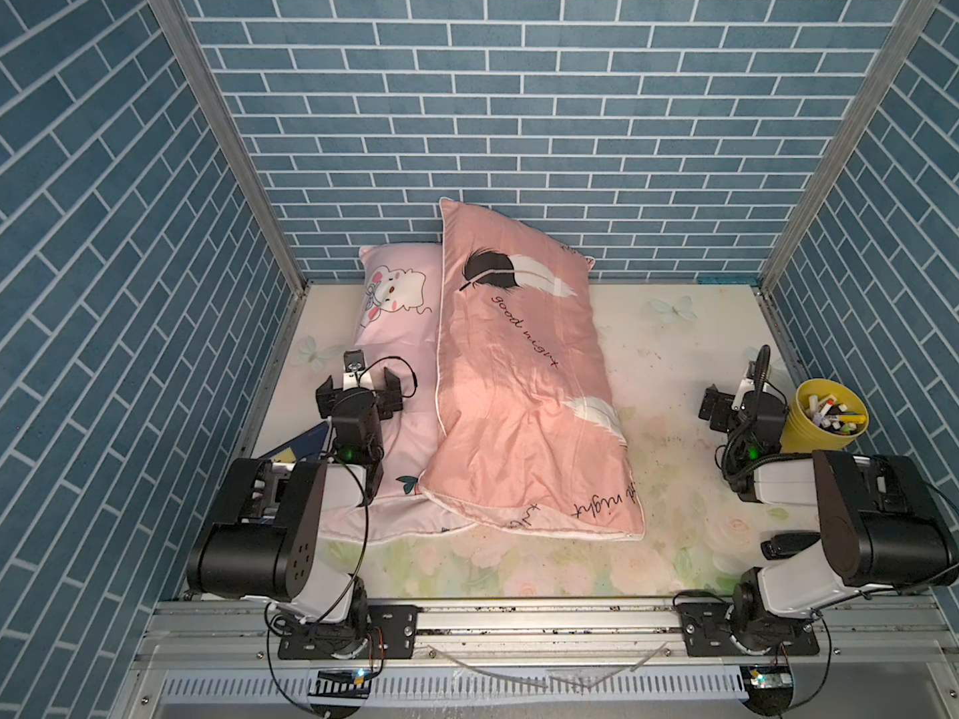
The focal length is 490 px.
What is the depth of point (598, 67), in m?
0.871
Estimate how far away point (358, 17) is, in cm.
80.6
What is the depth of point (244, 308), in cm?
103.0
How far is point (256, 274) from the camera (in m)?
1.083
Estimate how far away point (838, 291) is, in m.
1.007
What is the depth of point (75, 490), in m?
0.627
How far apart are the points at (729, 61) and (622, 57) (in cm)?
19.0
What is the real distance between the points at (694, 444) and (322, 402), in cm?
69.9
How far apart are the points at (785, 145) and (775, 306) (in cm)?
42.7
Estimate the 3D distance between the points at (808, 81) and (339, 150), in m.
0.900
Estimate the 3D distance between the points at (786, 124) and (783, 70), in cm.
11.3
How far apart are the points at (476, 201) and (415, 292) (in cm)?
24.1
